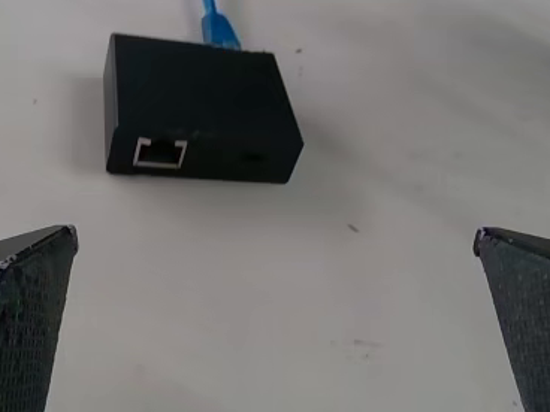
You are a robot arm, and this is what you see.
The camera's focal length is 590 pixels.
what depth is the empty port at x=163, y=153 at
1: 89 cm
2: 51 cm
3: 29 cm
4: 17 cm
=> 4
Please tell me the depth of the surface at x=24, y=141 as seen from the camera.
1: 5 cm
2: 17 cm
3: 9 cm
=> 2
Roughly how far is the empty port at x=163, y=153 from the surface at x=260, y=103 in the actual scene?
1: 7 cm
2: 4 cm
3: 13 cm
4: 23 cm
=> 2
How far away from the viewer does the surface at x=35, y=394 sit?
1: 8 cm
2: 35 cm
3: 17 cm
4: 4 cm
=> 1
